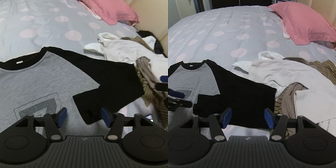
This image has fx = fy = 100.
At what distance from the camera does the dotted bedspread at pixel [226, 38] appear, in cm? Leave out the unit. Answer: 50
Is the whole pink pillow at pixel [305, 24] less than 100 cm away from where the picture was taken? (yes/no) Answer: yes
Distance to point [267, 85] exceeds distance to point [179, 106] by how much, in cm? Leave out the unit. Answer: 12
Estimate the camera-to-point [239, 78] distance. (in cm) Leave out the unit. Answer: 32
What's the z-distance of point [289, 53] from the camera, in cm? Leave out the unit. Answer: 44
